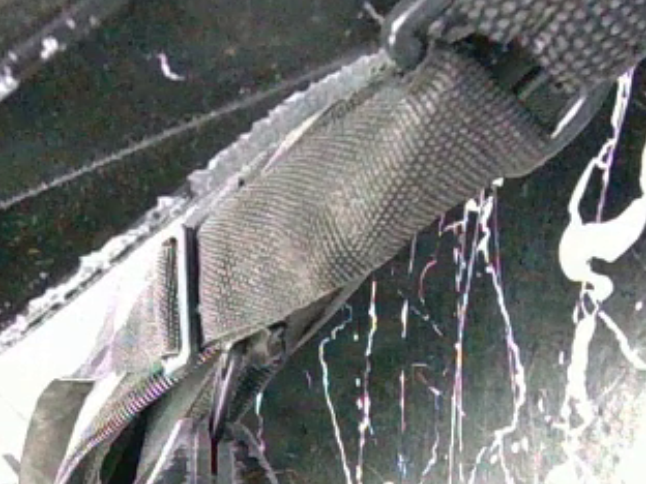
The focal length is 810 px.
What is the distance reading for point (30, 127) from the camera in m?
0.08

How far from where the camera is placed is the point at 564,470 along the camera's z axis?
0.680 feet

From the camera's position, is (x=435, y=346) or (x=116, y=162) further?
(x=435, y=346)

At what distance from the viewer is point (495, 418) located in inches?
8.84

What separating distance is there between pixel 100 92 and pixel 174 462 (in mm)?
62

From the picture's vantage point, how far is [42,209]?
8.2cm

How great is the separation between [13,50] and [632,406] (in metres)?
0.17

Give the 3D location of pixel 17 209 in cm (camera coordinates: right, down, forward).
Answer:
(-3.2, -0.3, 8.2)

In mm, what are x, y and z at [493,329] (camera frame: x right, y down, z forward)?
(45, 24, 223)

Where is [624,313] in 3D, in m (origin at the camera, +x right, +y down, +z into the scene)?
(0.068, 0.017, 0.193)

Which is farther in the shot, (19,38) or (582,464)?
(582,464)

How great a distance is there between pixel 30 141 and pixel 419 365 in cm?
18.5

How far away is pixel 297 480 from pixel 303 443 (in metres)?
0.02

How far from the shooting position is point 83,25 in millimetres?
65

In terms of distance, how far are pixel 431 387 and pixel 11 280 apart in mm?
180

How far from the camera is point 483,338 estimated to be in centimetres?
22.7

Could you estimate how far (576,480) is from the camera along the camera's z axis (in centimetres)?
20.4

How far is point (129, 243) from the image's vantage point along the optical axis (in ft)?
0.26

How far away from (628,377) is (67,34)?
0.538 ft

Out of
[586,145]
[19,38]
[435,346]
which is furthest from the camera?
[435,346]

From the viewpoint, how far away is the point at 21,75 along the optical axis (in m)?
0.07

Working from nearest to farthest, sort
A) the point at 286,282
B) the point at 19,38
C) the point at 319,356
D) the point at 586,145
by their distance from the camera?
the point at 19,38, the point at 286,282, the point at 586,145, the point at 319,356

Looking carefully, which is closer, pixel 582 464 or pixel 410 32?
pixel 410 32
